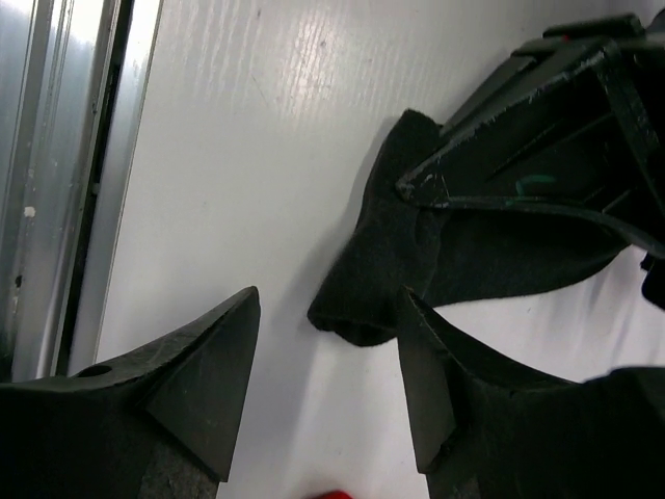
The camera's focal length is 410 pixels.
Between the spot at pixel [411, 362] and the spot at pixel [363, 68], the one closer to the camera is the spot at pixel [411, 362].
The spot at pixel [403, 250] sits 18.2 cm from the camera.
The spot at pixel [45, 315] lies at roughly 15.2 cm from the camera.
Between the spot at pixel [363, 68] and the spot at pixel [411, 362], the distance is 12.5 cm.
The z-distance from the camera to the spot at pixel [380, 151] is 18.1 cm.
